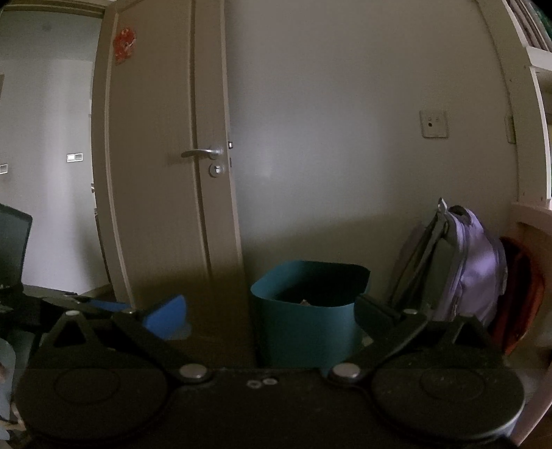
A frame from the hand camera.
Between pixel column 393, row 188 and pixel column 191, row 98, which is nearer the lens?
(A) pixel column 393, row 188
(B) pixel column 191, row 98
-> A
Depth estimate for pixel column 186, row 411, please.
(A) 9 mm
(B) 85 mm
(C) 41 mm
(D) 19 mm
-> C
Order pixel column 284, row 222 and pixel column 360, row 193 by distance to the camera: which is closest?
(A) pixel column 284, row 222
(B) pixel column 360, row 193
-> B
